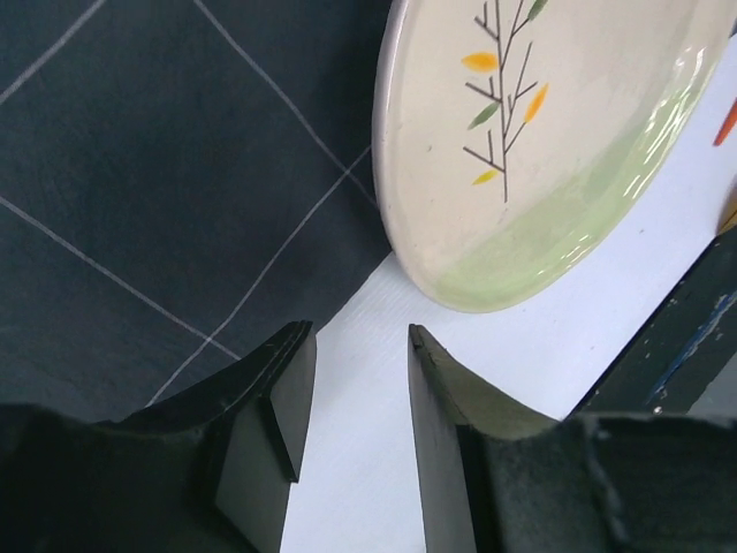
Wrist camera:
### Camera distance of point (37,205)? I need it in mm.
140 millimetres

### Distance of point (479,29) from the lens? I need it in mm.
141 millimetres

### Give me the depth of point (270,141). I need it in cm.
16.8 centimetres

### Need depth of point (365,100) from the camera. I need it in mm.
180 millimetres

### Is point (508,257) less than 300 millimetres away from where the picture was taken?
yes

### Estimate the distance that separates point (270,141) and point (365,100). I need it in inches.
1.7 inches

